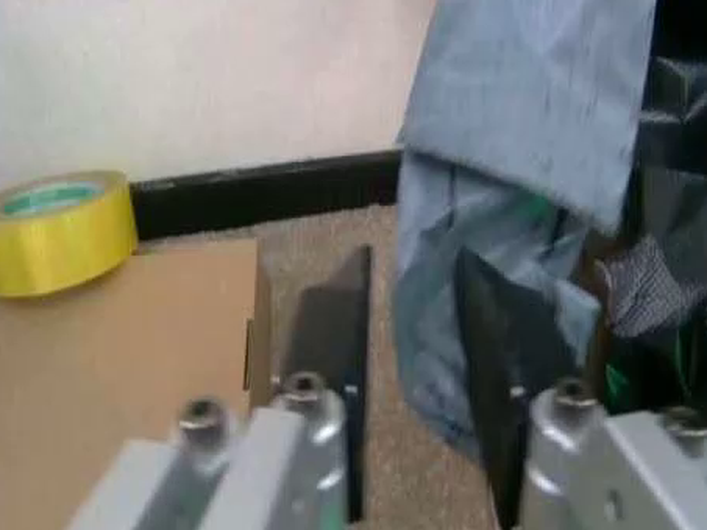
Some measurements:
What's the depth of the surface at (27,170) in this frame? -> 0.485 meters.
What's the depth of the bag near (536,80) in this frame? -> 0.129 meters.
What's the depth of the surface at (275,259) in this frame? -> 0.510 meters.
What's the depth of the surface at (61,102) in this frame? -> 0.454 meters.
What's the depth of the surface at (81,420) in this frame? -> 0.352 meters.
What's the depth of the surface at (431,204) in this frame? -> 0.141 meters.
